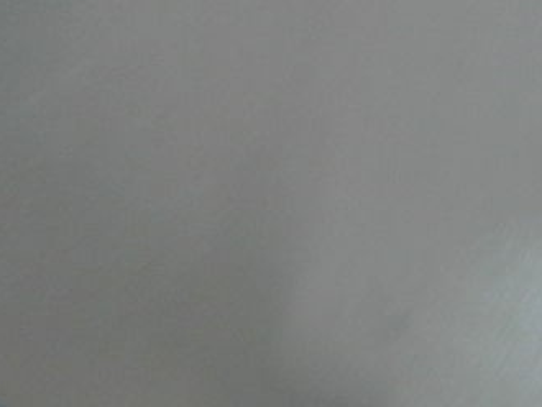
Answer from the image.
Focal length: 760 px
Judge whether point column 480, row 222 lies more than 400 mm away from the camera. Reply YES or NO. NO
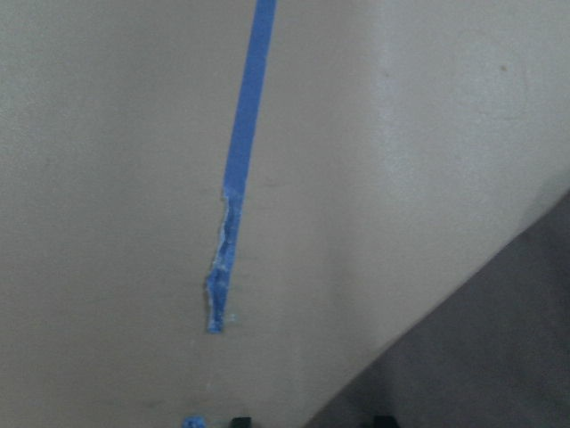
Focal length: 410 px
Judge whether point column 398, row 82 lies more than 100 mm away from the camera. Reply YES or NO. YES
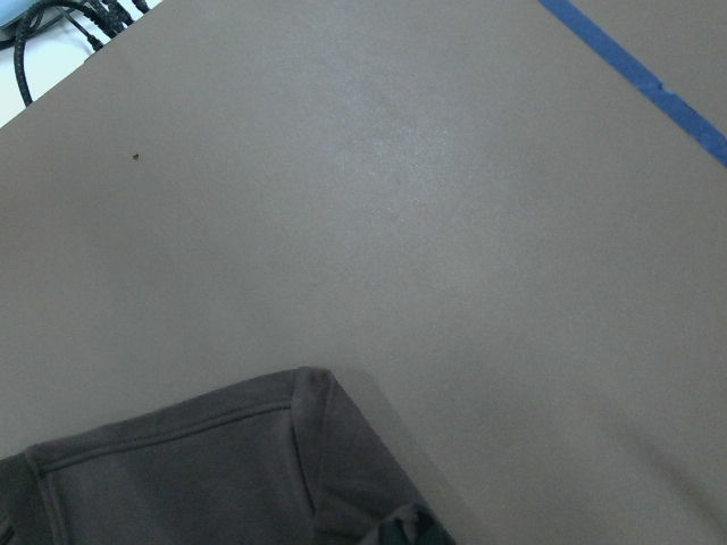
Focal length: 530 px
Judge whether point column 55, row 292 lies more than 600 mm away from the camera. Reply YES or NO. NO
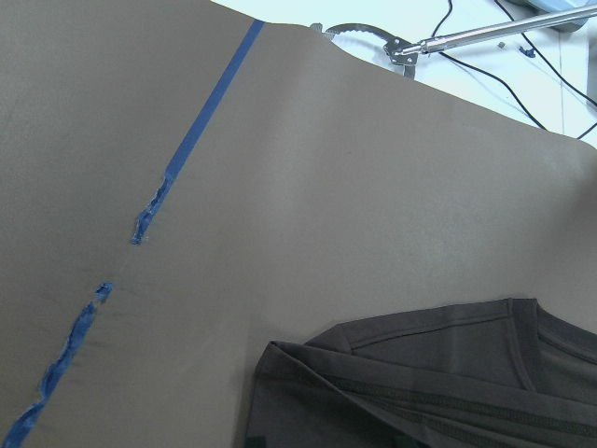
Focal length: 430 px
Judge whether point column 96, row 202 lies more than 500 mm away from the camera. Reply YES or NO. NO
